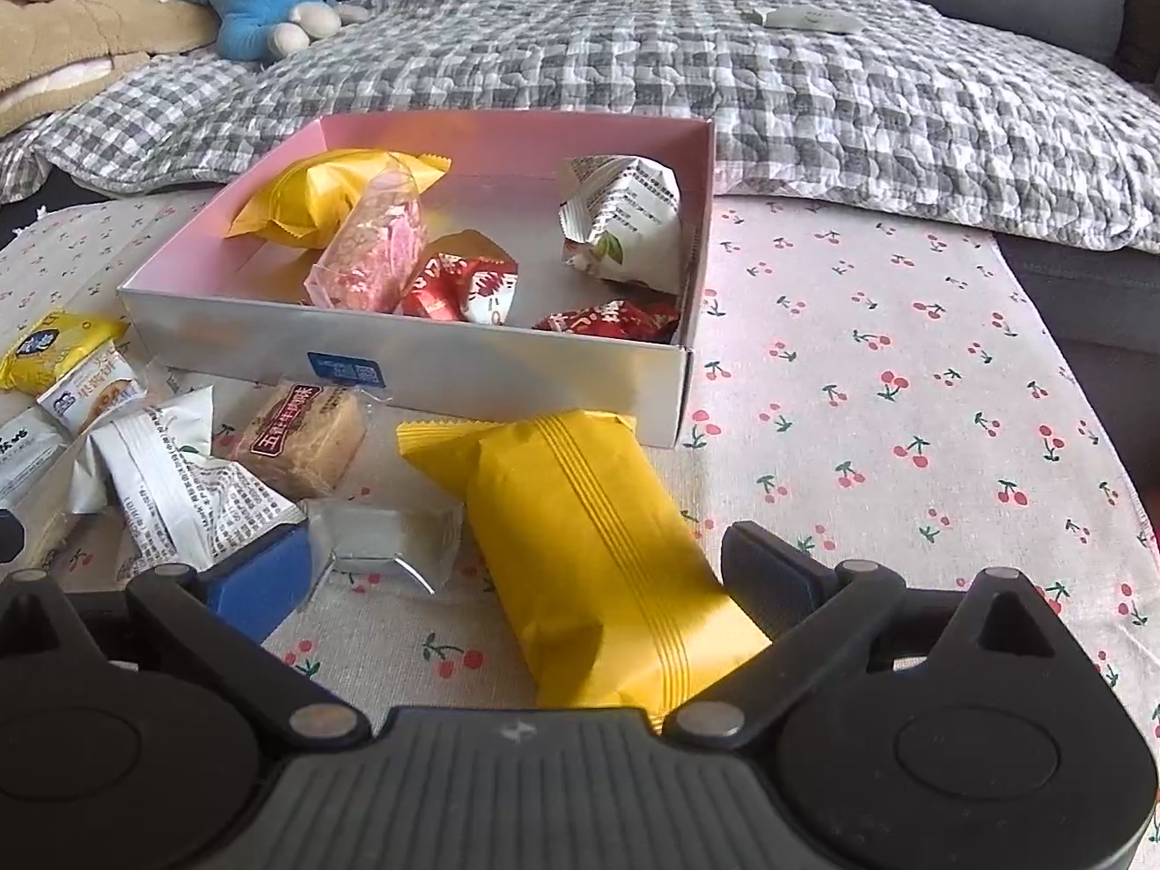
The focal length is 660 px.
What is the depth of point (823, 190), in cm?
33.2
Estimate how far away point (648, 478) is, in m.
0.170
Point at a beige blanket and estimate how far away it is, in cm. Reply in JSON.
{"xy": [4, 22], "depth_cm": 56.7}
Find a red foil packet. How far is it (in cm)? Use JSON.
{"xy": [635, 316], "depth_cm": 23.0}
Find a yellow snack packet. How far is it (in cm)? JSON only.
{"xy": [616, 607], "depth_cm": 14.0}
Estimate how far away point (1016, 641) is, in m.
0.064
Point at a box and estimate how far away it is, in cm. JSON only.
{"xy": [205, 305], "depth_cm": 24.7}
